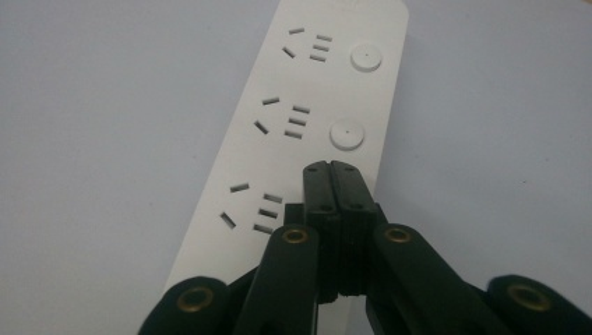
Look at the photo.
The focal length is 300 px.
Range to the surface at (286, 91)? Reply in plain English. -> The surface at (286, 91) lies at roughly 13.8 cm from the camera.
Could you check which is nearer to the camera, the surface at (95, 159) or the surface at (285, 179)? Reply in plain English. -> When the surface at (95, 159) and the surface at (285, 179) are compared by distance to the camera, the closer is the surface at (285, 179).
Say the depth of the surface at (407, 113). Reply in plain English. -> Relative to the camera, the surface at (407, 113) sits at a depth of 17.0 cm.
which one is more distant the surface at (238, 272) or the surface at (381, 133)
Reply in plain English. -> Of the surface at (238, 272) and the surface at (381, 133), the one farther from the camera is the surface at (381, 133).
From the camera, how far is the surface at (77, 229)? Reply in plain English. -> The picture puts the surface at (77, 229) at a depth of 14.6 cm.
